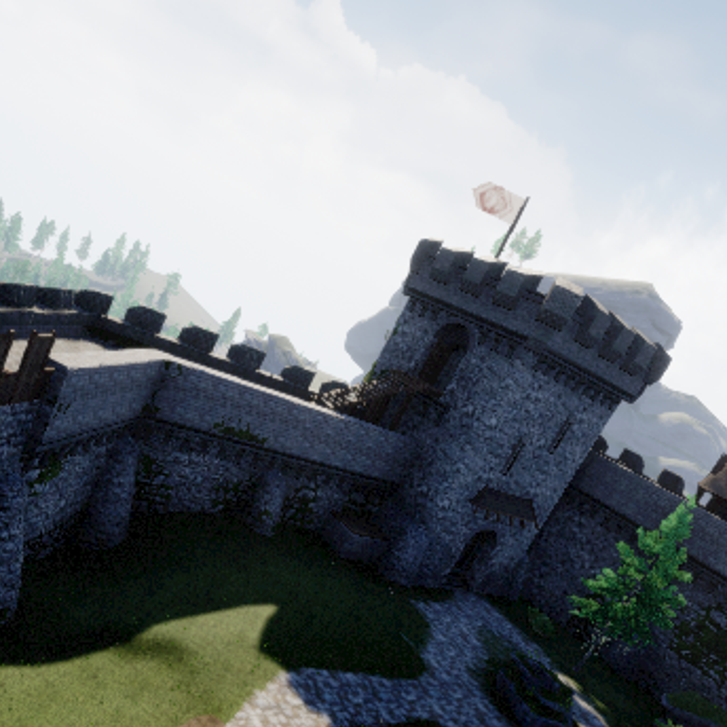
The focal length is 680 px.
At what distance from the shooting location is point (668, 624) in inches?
1335

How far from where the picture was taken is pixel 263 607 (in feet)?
84.3

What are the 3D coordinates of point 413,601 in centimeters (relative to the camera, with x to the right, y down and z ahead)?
(249, 1225, 3389)

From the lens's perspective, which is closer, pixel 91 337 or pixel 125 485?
pixel 125 485

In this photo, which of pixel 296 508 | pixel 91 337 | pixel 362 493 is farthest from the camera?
pixel 362 493

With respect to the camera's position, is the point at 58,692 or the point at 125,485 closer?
the point at 58,692

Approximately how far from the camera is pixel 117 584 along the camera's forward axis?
80.6ft

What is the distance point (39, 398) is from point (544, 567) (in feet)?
122

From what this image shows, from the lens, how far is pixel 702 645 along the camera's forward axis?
38854mm

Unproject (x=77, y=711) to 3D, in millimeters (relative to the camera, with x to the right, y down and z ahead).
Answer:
(-7993, 9720, 16843)

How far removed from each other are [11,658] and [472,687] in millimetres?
18198

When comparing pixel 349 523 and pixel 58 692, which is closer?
pixel 58 692

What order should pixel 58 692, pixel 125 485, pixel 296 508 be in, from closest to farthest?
pixel 58 692 < pixel 125 485 < pixel 296 508

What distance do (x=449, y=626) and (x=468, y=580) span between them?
8.41 metres

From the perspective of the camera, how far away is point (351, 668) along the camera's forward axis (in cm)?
2397

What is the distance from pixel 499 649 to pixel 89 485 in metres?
21.7

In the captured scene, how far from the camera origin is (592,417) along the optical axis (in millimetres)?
41225

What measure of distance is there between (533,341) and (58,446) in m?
23.4

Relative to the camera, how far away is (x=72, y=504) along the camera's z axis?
25.5 meters

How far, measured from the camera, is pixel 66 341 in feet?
87.0

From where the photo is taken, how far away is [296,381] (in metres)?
37.2

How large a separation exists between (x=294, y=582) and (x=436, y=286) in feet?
64.4

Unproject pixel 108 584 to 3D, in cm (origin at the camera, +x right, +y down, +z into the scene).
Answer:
(-997, 863, 2446)
